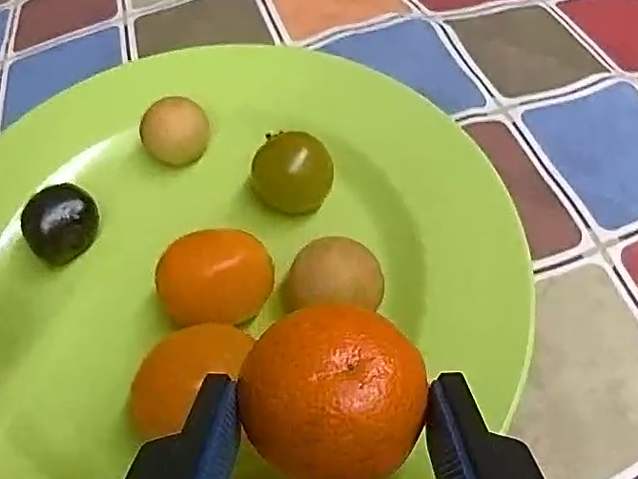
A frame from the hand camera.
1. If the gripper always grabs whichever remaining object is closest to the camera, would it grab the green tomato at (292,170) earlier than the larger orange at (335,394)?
no
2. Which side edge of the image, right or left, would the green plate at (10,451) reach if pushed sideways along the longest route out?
right
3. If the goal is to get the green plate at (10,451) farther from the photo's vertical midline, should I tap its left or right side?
right
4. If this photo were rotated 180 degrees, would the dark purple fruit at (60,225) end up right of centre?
yes
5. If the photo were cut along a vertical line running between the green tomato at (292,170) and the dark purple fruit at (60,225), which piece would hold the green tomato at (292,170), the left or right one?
right
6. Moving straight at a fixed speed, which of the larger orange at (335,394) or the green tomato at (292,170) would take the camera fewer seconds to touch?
the larger orange
